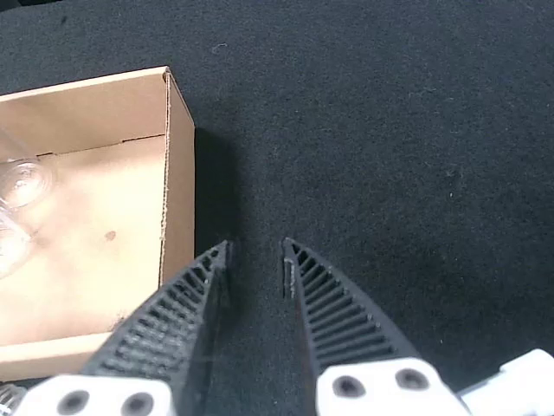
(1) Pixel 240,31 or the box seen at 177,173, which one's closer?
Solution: The box seen at 177,173.
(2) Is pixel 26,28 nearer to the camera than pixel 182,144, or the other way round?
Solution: Pixel 182,144.
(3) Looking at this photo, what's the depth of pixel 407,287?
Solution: 9.0 in.
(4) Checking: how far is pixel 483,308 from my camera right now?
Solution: 8.5 in.
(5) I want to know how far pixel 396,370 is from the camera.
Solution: 3.2 in.
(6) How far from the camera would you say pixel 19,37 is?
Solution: 16.7 in.
